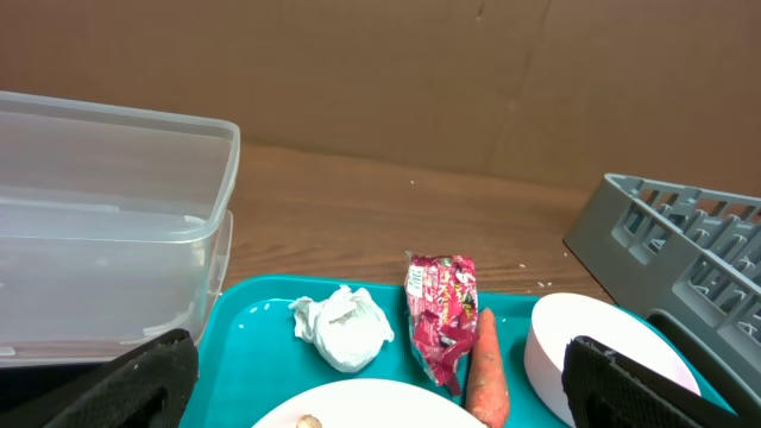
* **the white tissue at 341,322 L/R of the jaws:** left
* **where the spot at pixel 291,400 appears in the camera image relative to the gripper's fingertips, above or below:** below
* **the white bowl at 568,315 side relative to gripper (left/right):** right
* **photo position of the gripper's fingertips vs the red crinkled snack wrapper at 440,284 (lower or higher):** lower
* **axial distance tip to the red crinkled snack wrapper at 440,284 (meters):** 0.211
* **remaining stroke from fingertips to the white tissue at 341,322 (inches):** 5.8
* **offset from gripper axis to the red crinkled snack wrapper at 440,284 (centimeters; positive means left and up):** -5.3, -13.4
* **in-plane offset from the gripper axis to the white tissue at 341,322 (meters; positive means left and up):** 0.028, -0.123
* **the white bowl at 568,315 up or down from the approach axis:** down
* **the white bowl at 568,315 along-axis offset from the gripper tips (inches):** 7.6
